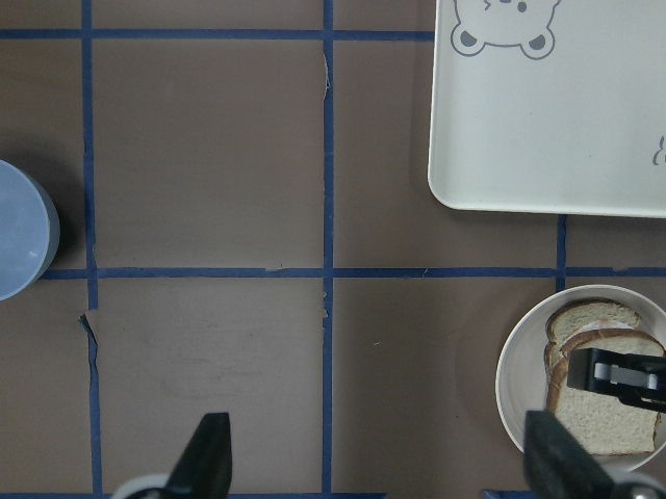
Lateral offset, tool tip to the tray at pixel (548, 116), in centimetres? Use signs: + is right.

+20.0

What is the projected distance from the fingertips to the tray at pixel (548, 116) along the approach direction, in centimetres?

34.7

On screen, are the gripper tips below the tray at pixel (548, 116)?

yes

